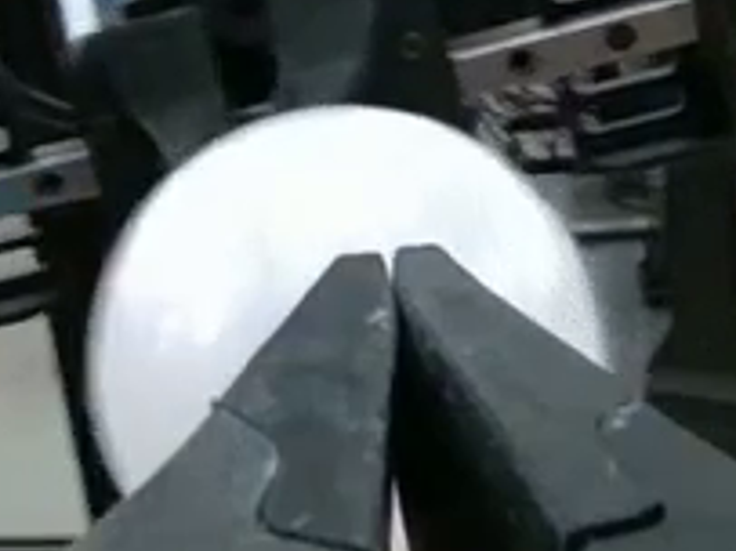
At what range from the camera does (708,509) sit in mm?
66

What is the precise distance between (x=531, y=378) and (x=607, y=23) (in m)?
0.160

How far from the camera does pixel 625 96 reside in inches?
9.63

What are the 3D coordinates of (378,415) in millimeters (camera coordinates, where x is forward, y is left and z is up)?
(76, 0, -9)

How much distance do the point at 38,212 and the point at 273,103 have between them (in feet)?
0.215

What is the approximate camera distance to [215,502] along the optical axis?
0.064 meters

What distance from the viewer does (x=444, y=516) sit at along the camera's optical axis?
0.090 meters

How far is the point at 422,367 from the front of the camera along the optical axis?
0.300 feet

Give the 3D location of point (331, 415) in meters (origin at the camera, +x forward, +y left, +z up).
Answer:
(0.075, 0.002, -0.008)

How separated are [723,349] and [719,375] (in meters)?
0.014

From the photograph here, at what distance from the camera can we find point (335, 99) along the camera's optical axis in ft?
0.631

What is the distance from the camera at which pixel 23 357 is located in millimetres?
2750

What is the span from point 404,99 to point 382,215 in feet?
0.234

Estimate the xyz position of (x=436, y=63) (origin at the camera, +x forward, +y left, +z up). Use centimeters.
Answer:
(21.1, -1.2, 3.9)

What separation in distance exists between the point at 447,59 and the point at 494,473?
147mm

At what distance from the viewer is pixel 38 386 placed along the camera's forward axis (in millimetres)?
2595

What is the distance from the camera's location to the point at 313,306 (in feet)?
0.305
